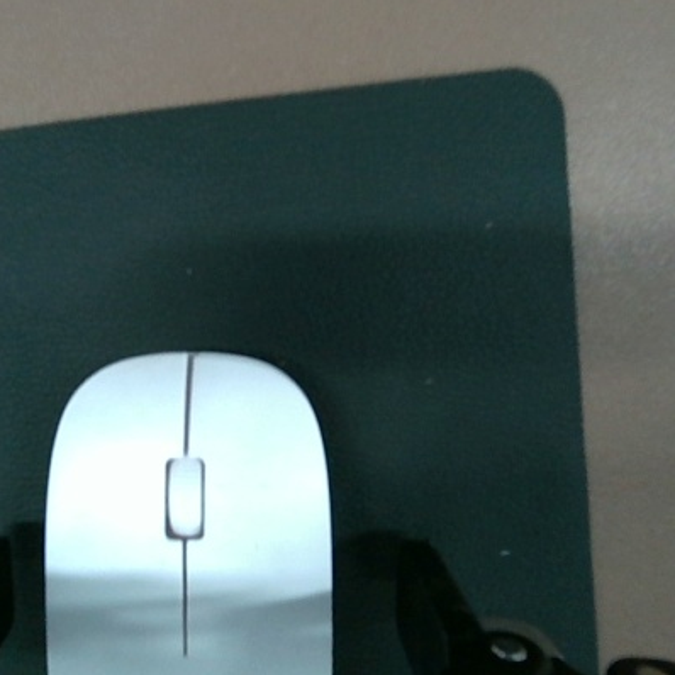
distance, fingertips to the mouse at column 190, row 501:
0.05 meters
